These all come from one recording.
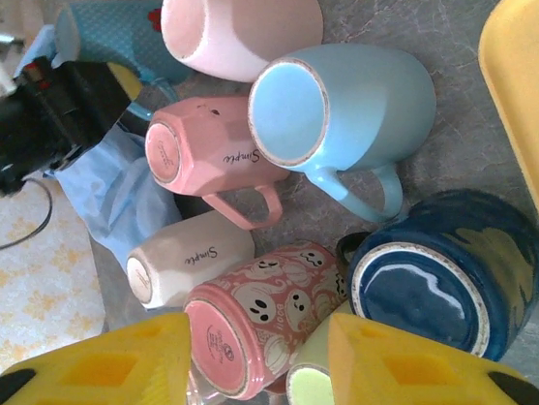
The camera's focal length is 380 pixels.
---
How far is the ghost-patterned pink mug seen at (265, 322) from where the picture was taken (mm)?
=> ~256 mm
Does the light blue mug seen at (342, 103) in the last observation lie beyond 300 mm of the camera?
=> no
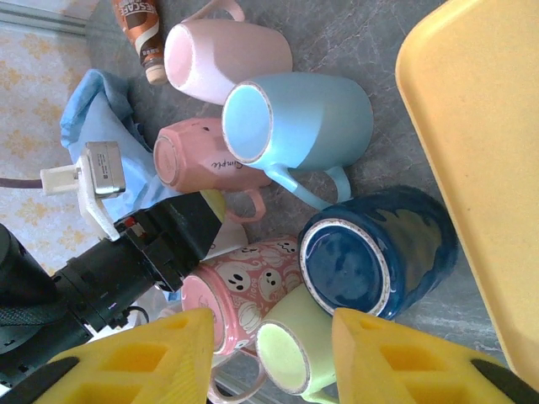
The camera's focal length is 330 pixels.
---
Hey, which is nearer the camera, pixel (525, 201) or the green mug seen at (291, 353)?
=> pixel (525, 201)
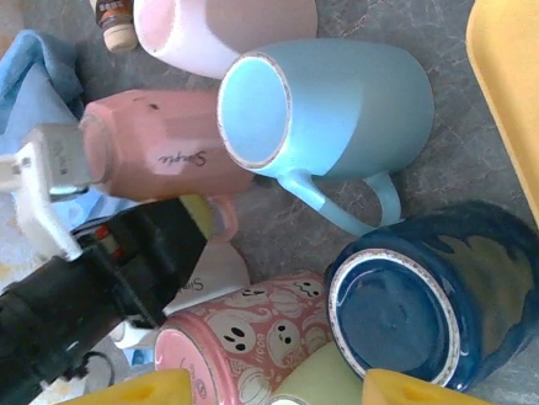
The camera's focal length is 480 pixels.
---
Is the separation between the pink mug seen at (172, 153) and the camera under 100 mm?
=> no
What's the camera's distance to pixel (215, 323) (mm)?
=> ~289 mm
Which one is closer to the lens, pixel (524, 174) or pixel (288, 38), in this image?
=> pixel (524, 174)
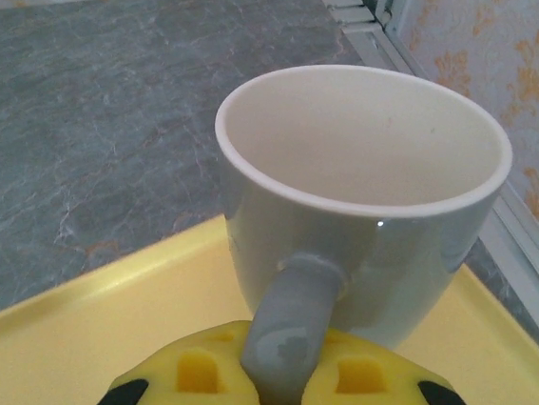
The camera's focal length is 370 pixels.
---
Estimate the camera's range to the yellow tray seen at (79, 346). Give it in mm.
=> ~170 mm
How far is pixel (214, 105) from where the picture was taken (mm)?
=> ~264 mm
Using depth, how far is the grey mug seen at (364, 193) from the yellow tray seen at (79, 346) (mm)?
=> ~143 mm
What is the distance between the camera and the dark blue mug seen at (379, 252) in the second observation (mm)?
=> ~192 mm
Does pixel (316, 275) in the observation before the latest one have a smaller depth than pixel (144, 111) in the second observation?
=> yes
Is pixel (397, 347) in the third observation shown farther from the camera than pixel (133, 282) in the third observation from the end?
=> no
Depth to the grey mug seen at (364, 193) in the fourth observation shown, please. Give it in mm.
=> ~142 mm
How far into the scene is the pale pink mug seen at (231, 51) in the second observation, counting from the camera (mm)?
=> ~282 mm
